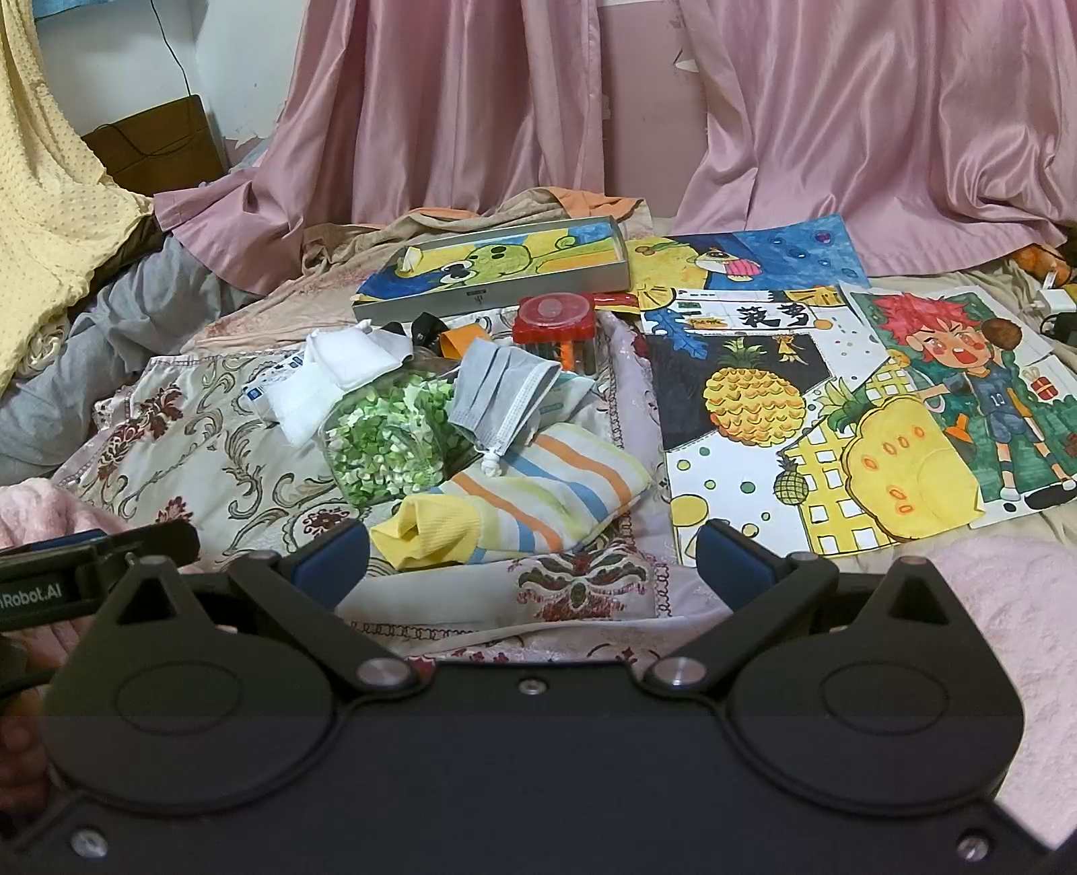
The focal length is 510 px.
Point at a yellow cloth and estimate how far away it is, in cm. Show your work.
Pixel: (431, 530)
Endpoints: (421, 494), (429, 566)
Apparent size = √((429 - 421)² + (566 - 494)²) = 72 px
True size ≈ 5.6 cm
Distance from the camera = focal length · true size / apparent size = 510 · 5.6 / 72 = 39.7 cm
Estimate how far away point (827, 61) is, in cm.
56.7
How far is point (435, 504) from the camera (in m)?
0.38
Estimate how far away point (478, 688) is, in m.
0.06
